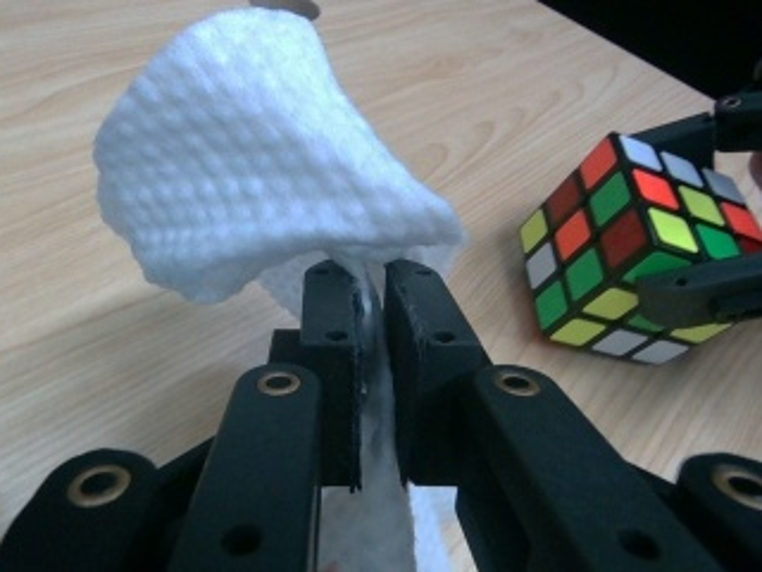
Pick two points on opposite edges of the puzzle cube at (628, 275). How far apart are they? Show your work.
True size: about 7.3 cm
Endpoints: (598, 348), (677, 159)
Size in the image = sqrt((677 - 598)^2 + (348 - 159)^2) = 205 px
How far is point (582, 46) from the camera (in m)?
0.420
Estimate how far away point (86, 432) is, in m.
0.151
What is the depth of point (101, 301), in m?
0.179
